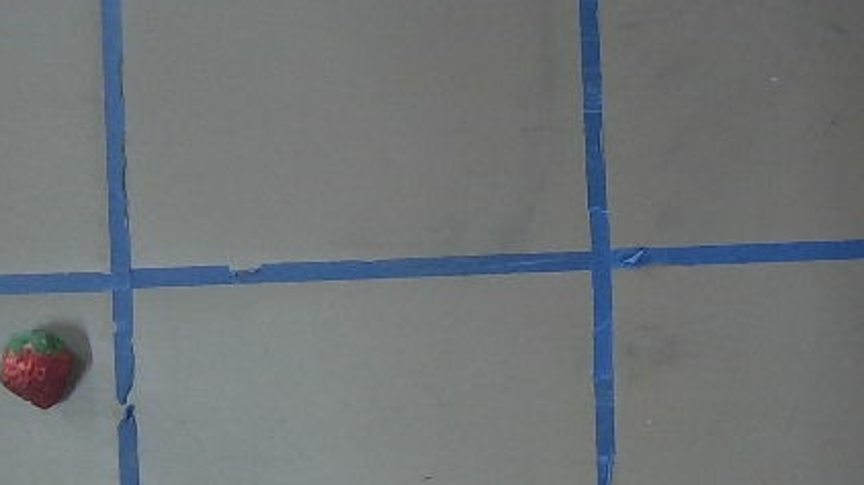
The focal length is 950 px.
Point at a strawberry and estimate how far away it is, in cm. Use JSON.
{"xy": [35, 371], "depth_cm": 45.5}
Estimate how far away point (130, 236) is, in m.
0.479
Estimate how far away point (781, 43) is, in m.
0.486
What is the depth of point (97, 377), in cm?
48.0
